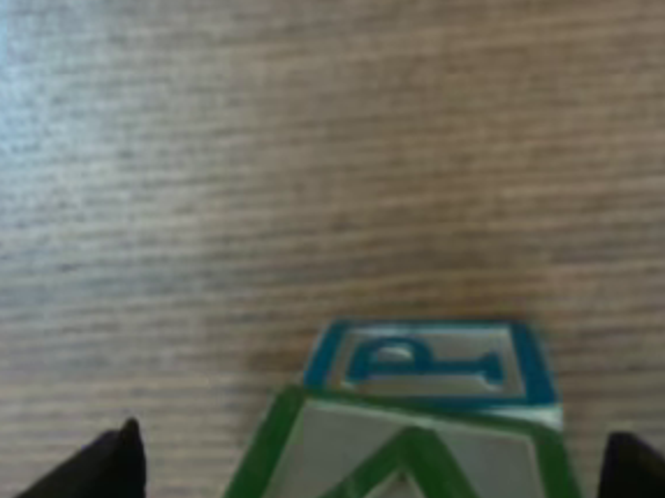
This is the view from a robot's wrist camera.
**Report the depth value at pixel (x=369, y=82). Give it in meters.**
0.104 m

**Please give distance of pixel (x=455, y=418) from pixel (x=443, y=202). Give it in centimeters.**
3.4 cm

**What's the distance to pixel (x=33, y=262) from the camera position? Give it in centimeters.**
11.8 cm

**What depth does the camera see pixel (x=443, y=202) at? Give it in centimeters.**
10.6 cm

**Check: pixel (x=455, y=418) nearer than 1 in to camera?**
no

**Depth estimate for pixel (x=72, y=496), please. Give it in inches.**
3.0 in

